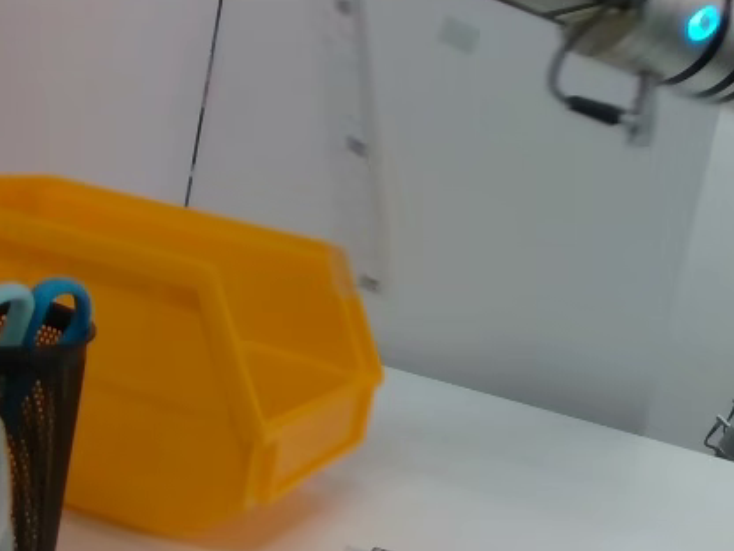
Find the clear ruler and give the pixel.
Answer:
(357, 98)

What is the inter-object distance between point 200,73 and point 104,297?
17.69 inches

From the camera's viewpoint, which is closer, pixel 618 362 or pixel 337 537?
pixel 337 537

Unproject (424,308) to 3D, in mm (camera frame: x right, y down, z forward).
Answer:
(45, 26, 850)

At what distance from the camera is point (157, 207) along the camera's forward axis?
58.1 centimetres

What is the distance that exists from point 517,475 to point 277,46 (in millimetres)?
403

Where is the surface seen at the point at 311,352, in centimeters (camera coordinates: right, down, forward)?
(-2.8, 3.9, 54.8)

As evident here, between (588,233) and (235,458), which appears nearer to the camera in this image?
(235,458)

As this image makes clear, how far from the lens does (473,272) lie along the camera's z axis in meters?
0.837

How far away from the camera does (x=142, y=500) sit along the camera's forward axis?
1.480ft

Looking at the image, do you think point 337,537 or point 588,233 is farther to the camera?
point 588,233

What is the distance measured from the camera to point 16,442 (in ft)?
1.094

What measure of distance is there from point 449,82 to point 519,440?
28.7 cm

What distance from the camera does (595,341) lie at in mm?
820

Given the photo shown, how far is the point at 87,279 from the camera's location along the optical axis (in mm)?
442

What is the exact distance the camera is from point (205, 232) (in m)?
0.569

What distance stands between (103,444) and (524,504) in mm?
239

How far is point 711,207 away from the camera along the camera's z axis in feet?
7.748
